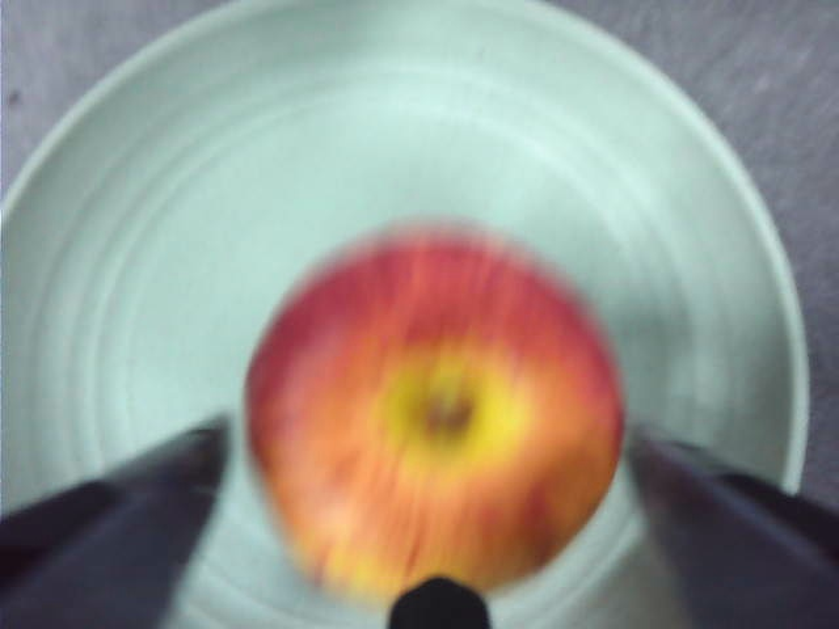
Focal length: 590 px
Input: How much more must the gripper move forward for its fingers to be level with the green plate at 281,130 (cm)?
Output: The green plate at 281,130 lies ahead of the gripper tips, along the gripper axis, by 7.9cm.
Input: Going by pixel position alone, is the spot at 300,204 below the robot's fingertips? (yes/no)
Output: No.
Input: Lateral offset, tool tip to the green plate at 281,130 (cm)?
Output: The side offset from the fingertips to the green plate at 281,130 works out to 4.6cm to the left.
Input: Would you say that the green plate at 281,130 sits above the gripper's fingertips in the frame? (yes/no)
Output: Yes.
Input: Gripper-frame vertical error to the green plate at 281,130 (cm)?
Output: The gripper's vertical error to the green plate at 281,130, expressed in its own frame, is 5.9cm up.
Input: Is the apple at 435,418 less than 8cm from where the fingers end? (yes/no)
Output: yes
